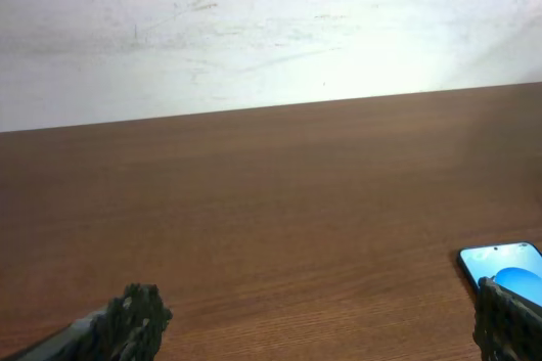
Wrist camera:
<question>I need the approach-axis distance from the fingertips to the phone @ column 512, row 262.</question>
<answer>16.6 cm</answer>
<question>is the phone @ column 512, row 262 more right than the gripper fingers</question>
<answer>Yes</answer>
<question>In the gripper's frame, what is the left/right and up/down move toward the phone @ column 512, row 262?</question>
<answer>Right: 17.3 cm and down: 12.2 cm</answer>
